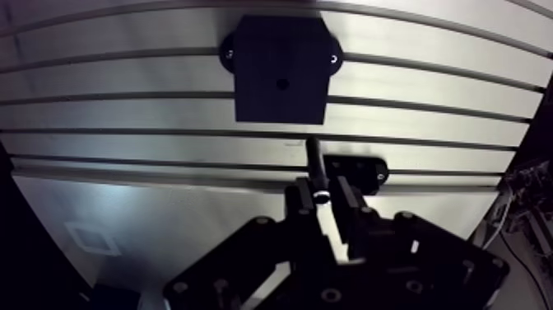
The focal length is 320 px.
> Quick one: how much further out is the dark cube-shaped block at column 282, row 70 than the slim dark bolt at column 314, row 165? [m] Answer in JSON.
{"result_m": 0.046}
> Quick one: how much further out is pixel column 291, row 127 than pixel column 414, row 79? [m] Answer in JSON.
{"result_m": 0.048}
> Quick one: how much further out is pixel column 10, row 156 than pixel column 448, row 91? [m] Answer in JSON.
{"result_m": 0.092}
> Check which of pixel column 242, row 111 and pixel column 123, row 58 is farther from the camera. Answer in JSON.
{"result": "pixel column 123, row 58"}
> what depth is pixel column 150, row 32 at
[m] Answer in JSON.
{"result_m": 0.280}
> what's the real distance the slim dark bolt at column 314, row 165 to the dark cube-shaped block at column 282, row 70
[m] Answer in JSON.
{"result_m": 0.086}
